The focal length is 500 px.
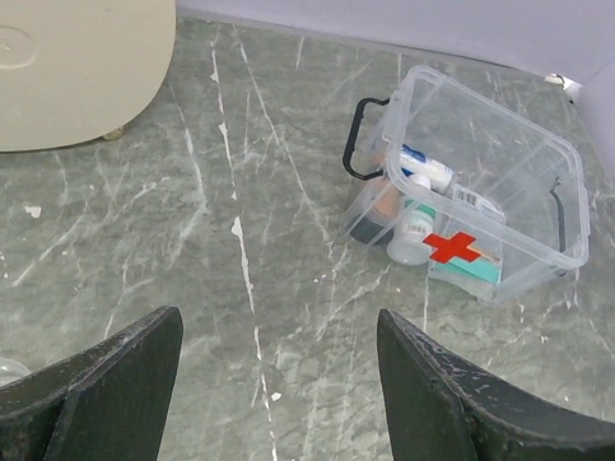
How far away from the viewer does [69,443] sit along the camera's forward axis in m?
0.080

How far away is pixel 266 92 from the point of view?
0.588 meters

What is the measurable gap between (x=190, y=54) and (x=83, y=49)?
0.760ft

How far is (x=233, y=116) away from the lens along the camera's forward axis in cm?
55.3

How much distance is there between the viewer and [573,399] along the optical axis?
53.9 cm

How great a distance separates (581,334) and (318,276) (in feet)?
1.115

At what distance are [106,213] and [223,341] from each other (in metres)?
0.156

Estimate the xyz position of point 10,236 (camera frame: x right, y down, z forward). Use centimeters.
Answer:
(-24.4, 0.5, 40.2)

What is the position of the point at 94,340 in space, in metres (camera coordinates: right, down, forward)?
(-0.169, 0.087, 0.387)

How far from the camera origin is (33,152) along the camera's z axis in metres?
0.445

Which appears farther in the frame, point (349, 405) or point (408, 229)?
point (408, 229)

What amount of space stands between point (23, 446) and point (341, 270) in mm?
446

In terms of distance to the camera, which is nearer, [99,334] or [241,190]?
[99,334]

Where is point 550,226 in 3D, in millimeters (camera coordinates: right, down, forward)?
(258, -4, 532)

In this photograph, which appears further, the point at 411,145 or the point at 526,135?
the point at 411,145

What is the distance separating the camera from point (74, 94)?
391 millimetres

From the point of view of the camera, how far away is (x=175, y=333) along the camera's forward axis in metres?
0.150

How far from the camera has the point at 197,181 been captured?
495mm

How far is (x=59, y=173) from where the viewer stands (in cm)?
44.4

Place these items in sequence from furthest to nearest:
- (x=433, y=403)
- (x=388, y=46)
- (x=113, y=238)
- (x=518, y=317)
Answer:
(x=388, y=46)
(x=518, y=317)
(x=113, y=238)
(x=433, y=403)

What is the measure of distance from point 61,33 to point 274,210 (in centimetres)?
24.6

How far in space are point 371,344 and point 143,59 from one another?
1.043ft

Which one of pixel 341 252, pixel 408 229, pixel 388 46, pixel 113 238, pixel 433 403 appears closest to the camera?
pixel 433 403
